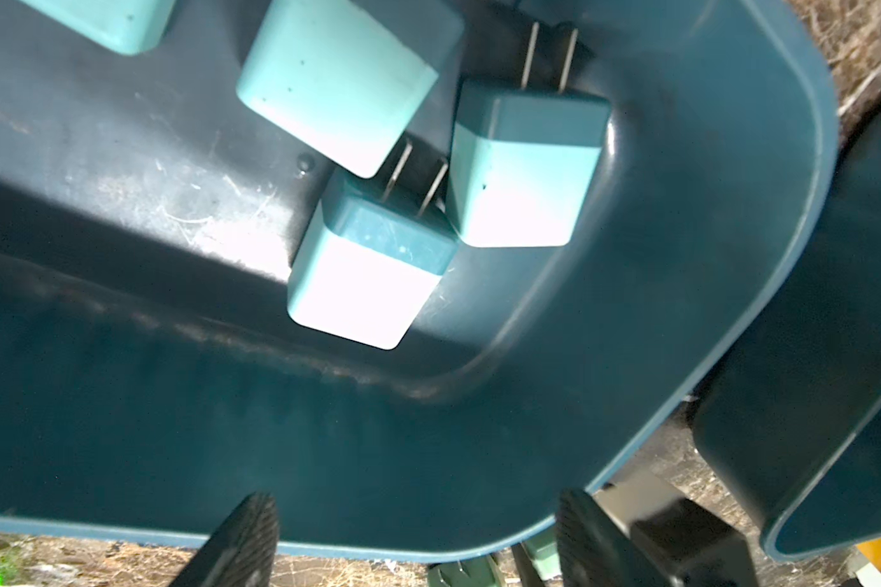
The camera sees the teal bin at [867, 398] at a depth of 16.9 cm.
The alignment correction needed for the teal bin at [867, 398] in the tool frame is 18.0 cm right and 3.1 cm down.
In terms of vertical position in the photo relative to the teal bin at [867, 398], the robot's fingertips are further down.
